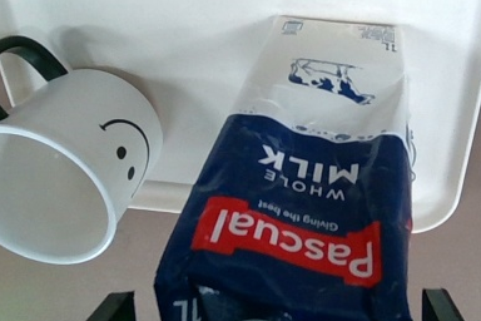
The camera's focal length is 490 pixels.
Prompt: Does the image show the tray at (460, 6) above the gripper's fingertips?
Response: Yes.

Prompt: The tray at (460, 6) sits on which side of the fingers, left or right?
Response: Right.

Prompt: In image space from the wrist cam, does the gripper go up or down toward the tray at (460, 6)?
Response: Up.

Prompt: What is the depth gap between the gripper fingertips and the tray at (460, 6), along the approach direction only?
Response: Approx. 12.0 cm.

